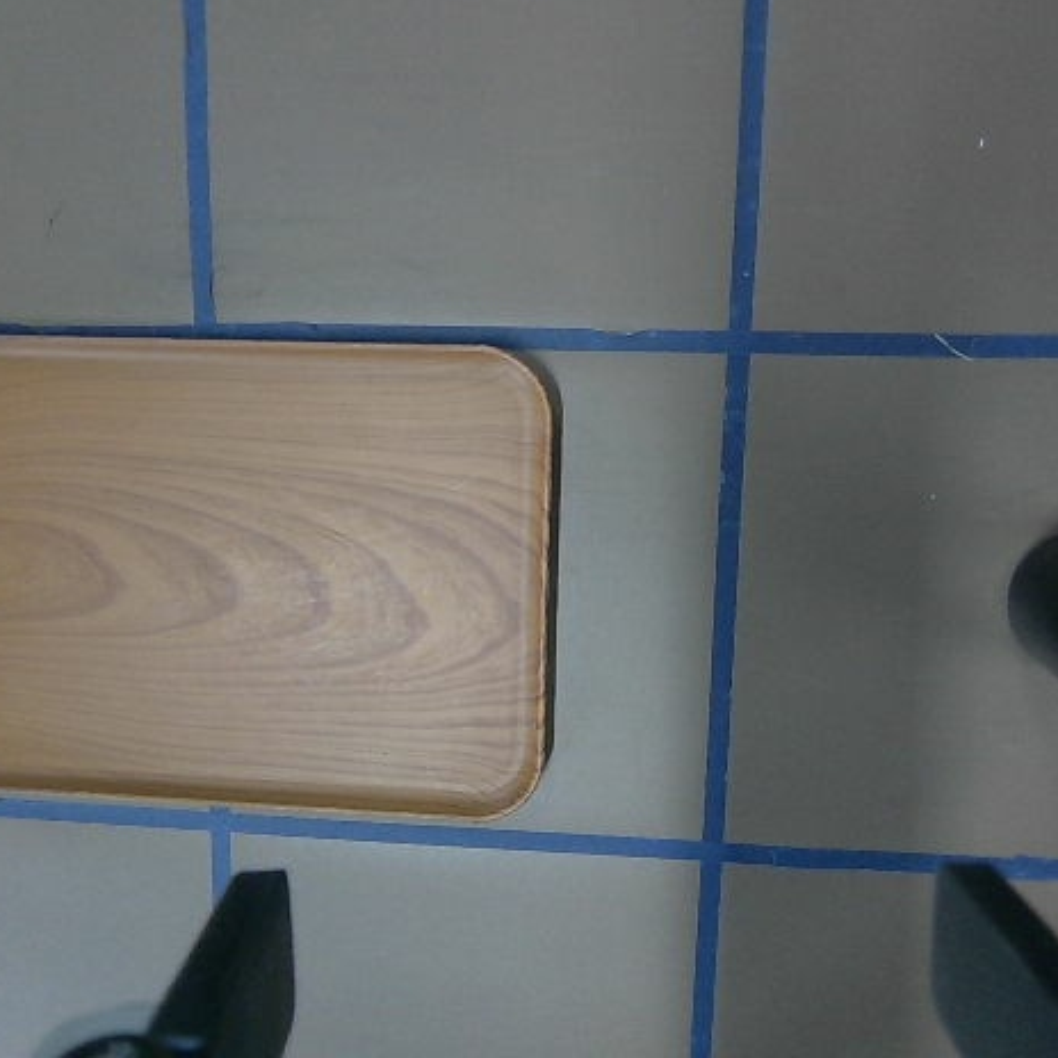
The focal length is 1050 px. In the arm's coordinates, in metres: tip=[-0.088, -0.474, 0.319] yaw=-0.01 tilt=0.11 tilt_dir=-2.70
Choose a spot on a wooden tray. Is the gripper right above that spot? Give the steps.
Wooden tray: at (235, 573)
Going straight down, the gripper lands at: (623, 530)
Offset right in the image ~ -0.183 m
Offset up in the image ~ -0.022 m
Image right, in the arm's axes = (cos(yaw), sin(yaw)) = (cos(-0.01), sin(-0.01)) = (1.000, -0.010)
Image up, in the arm's axes = (-sin(yaw), cos(yaw)) = (0.010, 1.000)
Move = offset right * image right + offset up * image up = -0.183 * (1.000, -0.010) + (-0.022) * (0.010, 1.000) = (-0.183, -0.020) m
Target = tip + move = (-0.088, -0.474) + (-0.183, -0.020) = (-0.271, -0.494) m
Distance to move = sqrt((-0.183)**2 + (-0.020)**2) = 0.184 m
Lined up (within 0.02 m)? 0.184 >= 0.02, so no
